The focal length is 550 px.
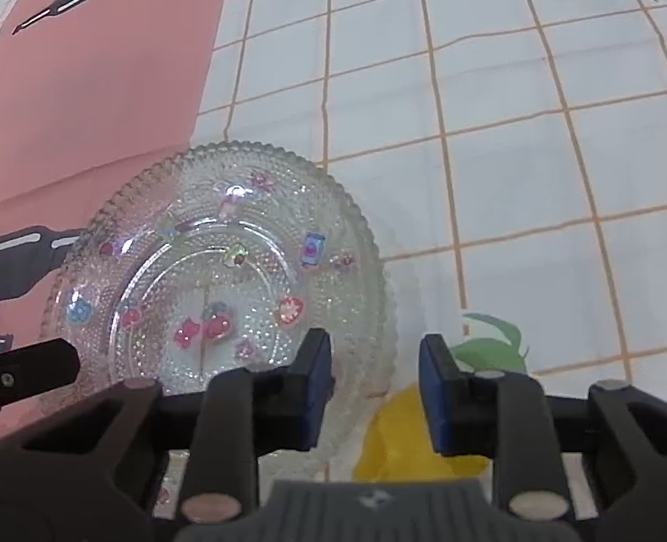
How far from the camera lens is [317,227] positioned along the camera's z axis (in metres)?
0.179

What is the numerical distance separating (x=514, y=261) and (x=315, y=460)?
0.091 m

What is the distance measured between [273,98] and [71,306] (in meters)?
0.129

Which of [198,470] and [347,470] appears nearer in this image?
[198,470]

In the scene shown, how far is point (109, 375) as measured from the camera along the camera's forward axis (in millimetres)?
192

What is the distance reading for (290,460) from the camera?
16.8cm

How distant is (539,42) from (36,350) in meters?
0.231

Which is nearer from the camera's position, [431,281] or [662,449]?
[662,449]

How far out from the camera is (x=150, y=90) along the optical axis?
291 mm

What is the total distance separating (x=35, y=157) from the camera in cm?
31.5

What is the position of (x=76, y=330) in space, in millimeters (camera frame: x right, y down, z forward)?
(-98, 24, 197)

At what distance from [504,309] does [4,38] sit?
512mm

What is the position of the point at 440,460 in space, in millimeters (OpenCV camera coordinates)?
(32, 59, 163)

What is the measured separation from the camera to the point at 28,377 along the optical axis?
17.5 cm

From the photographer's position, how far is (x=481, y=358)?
17.0cm

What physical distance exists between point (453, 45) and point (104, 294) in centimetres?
17.6

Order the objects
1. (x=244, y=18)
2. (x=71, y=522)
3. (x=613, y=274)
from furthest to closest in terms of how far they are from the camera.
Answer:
(x=244, y=18)
(x=613, y=274)
(x=71, y=522)

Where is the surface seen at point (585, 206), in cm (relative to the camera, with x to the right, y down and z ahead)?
(8.5, -2.1, 17.5)

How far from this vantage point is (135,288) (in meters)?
0.202

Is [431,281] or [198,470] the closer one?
[198,470]

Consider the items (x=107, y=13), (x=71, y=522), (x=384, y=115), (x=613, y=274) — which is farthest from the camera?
(x=107, y=13)

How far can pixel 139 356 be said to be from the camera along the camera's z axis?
19.5 centimetres

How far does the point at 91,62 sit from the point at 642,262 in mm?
345
